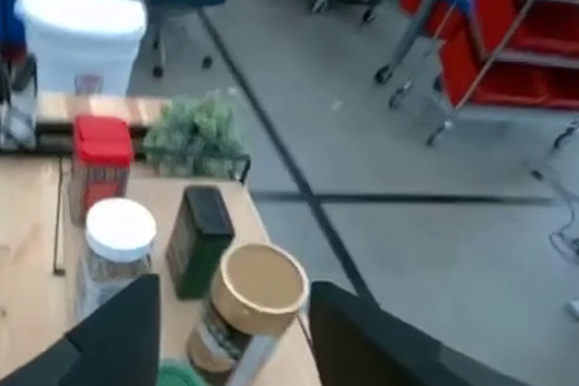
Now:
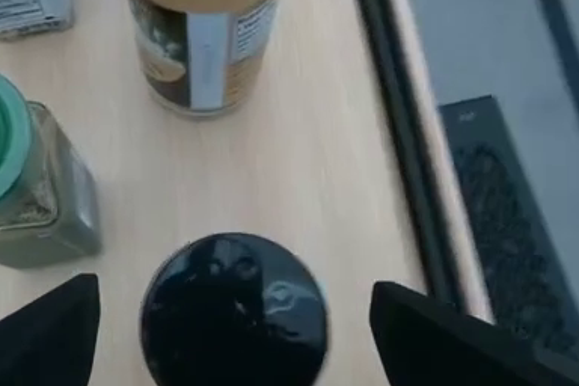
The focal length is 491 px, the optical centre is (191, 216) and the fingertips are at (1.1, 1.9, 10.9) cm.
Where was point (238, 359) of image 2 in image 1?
out of view
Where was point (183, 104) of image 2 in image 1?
out of view
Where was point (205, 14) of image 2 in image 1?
[264, 336]
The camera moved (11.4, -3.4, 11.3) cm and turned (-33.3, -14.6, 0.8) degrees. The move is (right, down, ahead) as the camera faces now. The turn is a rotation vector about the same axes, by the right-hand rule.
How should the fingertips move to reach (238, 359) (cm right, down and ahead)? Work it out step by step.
Match in image 1: out of view, so can't triangulate
Depth ≈ 10.6 cm
Right of the camera = (x - centre x) · depth / focal length = (238 - 191) · 10.6 / 491 = 1.0 cm
Down from the camera = (y - centre y) · depth / focal length = (359 - 216) · 10.6 / 491 = 3.1 cm
From the fingertips = (right, down, depth) - fingertips = (1.0, 3.1, 10.6) - (1.1, 1.9, 10.9) = (-0.1, 1.2, -0.3) cm
If I closed now, would that point be between the fingertips? maybe
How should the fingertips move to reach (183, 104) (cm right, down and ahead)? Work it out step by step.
Match in image 1: out of view, so can't triangulate
Depth ≈ 22.3 cm
Right of the camera = (x - centre x) · depth / focal length = (183 - 191) · 22.3 / 491 = -0.4 cm
Down from the camera = (y - centre y) · depth / focal length = (104 - 216) · 22.3 / 491 = -5.1 cm
From the fingertips = (right, down, depth) - fingertips = (-0.4, -5.1, 22.3) - (1.1, 1.9, 10.9) = (-1.5, -7.0, 11.4) cm
If I closed now, would that point be between the fingertips? no
